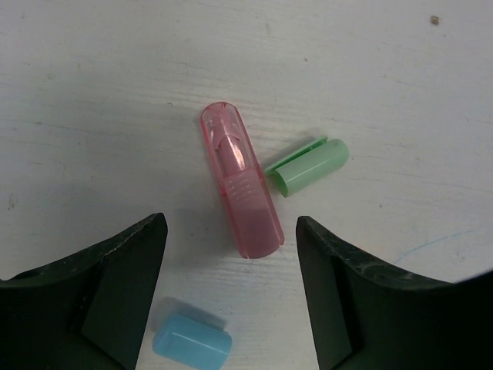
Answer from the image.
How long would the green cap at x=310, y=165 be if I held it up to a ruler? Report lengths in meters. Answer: 0.042 m.
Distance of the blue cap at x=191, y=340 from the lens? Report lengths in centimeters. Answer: 16.0 cm.
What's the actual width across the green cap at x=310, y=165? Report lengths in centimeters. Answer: 1.9 cm.
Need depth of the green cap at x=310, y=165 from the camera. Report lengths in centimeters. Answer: 15.5 cm.
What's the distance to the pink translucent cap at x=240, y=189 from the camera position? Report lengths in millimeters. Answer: 157 mm.
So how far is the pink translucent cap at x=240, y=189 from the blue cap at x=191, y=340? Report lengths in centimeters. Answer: 8.5 cm.
